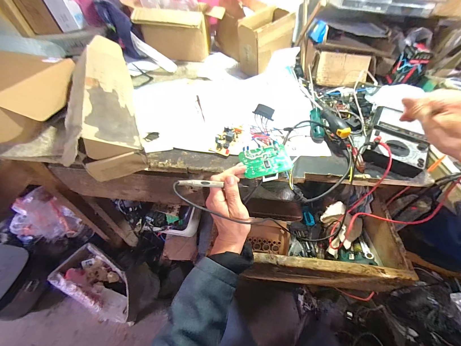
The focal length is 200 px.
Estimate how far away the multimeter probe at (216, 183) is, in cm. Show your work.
Edge pixels: (176, 184), (246, 185)
True size ≈ 11.6 cm
Size in pixels = sqrt((246 - 176)^2 + (185 - 184)^2) = 70 px
Distance from the camera = focal length * true size / size in pixels = 200 * 11.6 / 70 = 33.1 cm
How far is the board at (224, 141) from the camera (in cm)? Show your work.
Edge pixels: (232, 126), (220, 155)
True size ≈ 7.2 cm
Size in pixels = sqrt((232 - 220)^2 + (155 - 126)^2) = 31 px
Distance from the camera = focal length * true size / size in pixels = 200 * 7.2 / 31 = 46.5 cm
